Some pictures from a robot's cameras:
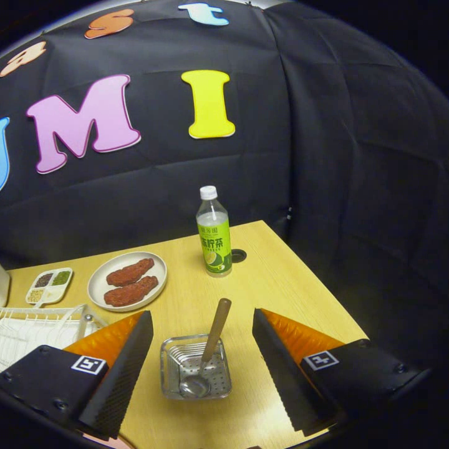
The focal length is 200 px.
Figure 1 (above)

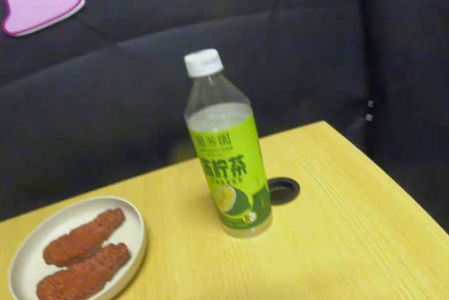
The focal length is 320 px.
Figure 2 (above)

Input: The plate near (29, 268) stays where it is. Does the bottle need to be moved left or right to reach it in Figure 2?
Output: left
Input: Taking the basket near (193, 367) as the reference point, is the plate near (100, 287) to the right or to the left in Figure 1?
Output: left
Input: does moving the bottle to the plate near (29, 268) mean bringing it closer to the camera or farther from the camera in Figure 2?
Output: farther
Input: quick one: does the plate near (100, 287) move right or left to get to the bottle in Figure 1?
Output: right
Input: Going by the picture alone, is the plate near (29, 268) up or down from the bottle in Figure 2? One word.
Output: down
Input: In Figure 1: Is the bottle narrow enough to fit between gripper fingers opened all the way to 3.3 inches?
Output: yes
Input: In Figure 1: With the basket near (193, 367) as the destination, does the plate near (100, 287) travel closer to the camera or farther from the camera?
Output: closer
